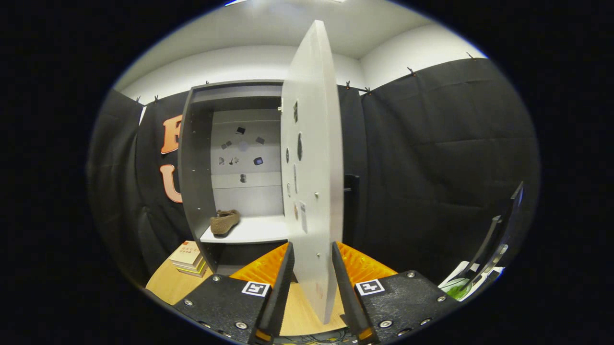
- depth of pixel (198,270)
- around 12.5 cm
